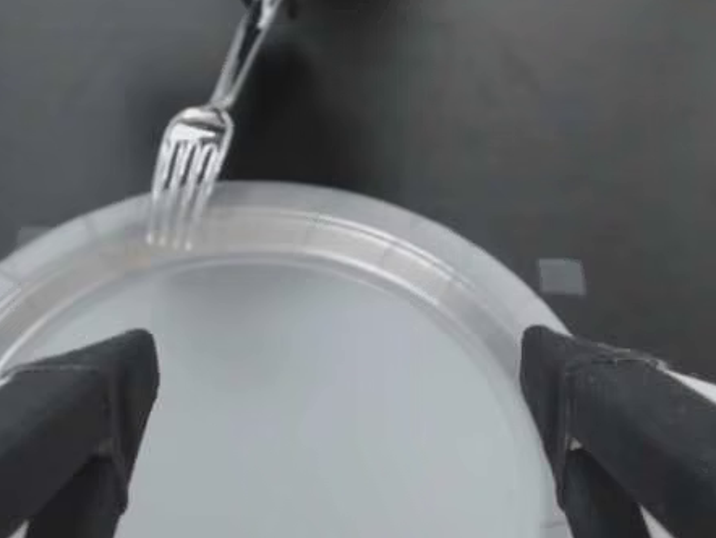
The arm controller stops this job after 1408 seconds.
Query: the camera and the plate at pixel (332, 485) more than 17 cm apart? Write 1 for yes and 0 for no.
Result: 1
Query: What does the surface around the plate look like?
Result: A dark grey surface
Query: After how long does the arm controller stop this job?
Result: It stops the job after 1408 seconds.
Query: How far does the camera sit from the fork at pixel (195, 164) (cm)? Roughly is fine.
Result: 43 cm
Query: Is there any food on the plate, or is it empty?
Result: It is empty
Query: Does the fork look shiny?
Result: Yes, the fork looks shiny.
